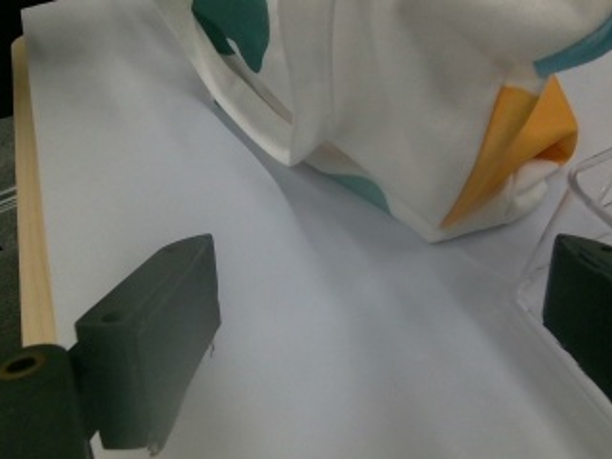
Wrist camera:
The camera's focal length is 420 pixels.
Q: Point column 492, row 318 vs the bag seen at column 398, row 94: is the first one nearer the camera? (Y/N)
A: N
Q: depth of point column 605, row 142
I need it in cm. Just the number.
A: 24.1
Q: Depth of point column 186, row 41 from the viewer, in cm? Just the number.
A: 29.0
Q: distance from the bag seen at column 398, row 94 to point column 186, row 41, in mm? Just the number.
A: 190
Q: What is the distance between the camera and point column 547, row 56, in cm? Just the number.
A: 12.1
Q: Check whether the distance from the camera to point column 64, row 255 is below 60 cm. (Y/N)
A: Y
